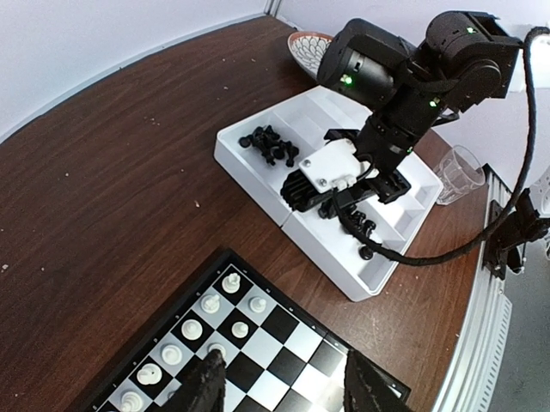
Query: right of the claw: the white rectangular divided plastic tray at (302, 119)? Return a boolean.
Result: true
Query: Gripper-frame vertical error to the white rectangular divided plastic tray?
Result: 4.0 cm up
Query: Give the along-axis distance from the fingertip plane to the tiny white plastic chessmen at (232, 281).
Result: 15.4 cm
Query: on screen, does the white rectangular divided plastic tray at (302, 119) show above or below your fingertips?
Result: above
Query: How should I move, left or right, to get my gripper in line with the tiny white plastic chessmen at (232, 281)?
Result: left
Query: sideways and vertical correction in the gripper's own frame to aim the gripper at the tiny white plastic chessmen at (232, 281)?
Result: 5.0 cm left / 8.2 cm down
